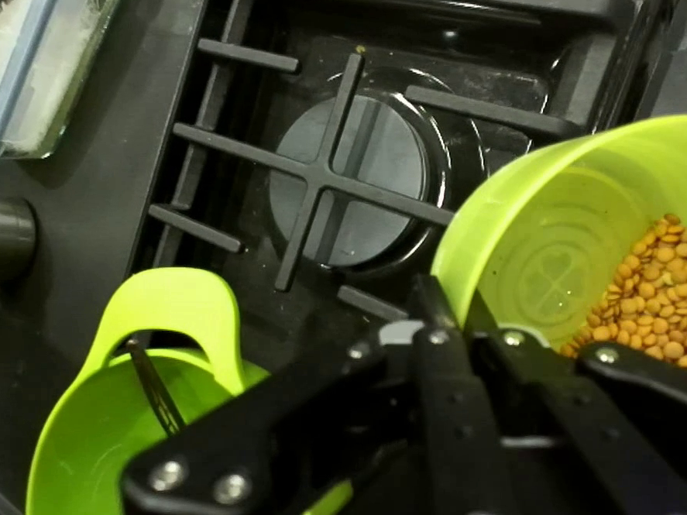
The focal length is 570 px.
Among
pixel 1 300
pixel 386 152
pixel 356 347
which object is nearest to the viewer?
pixel 356 347

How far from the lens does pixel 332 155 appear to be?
1.110 feet

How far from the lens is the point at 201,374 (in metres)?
0.323

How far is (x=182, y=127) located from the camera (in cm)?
39.1

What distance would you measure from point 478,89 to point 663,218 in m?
0.189

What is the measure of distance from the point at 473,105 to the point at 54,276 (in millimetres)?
350

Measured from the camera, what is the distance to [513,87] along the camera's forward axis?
357mm

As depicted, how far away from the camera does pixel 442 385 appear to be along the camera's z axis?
10.1cm

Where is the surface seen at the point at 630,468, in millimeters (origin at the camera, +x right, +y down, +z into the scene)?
(40, 30, 80)

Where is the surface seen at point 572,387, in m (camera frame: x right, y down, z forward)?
(0.041, 0.023, 0.102)

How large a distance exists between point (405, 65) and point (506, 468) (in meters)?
0.353

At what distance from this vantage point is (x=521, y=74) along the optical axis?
1.165 feet

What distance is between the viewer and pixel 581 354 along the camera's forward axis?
0.406ft

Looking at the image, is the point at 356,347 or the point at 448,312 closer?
the point at 356,347

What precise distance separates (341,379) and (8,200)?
1.503 feet

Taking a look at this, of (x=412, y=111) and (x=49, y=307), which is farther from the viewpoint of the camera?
(x=49, y=307)

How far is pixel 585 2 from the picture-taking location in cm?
27.5
